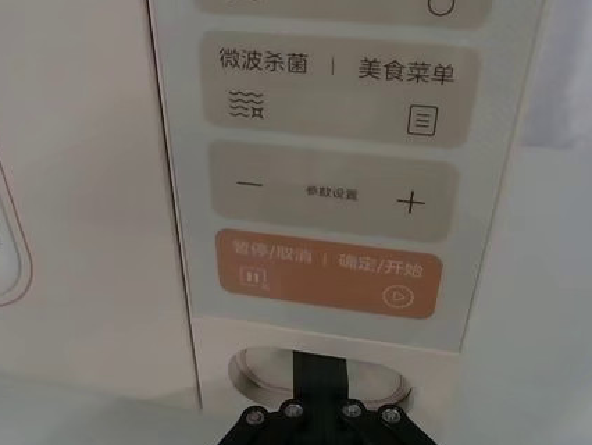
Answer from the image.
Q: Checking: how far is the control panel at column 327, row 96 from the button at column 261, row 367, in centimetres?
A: About 9.6 cm.
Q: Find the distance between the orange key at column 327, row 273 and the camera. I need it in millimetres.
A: About 143 mm.
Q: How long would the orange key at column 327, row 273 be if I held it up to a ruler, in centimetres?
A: About 5.8 cm.
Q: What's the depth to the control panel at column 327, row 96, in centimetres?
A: About 11.7 cm.
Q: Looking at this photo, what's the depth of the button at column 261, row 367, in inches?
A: About 6.7 in.
